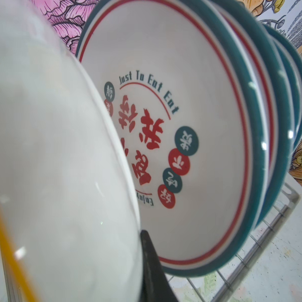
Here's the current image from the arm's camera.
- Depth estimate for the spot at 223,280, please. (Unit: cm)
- 43cm
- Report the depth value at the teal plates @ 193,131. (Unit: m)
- 0.11m
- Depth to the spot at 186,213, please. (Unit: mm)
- 127mm
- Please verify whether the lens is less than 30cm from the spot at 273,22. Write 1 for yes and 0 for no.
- 0
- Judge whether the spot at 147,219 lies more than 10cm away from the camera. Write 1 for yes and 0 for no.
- 1
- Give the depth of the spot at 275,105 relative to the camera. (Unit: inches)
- 4in
